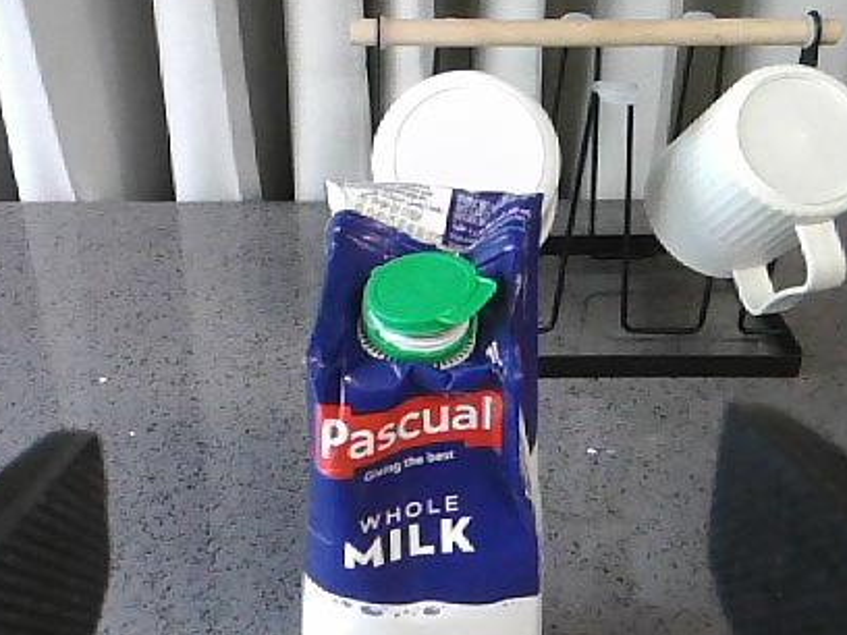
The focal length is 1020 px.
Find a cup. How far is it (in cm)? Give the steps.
Location: (752, 185)
Opposite edges: (703, 115), (844, 255)
Apparent size = sqrt((844 - 703)**2 + (255 - 115)**2) = 199 px
Real size ~ 8.8 cm
Distance = focal length * real size / apparent size = 1020 * 8.8 / 199 = 45.1 cm
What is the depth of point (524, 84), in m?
0.626
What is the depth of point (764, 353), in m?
0.553
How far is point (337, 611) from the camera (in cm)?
28.2
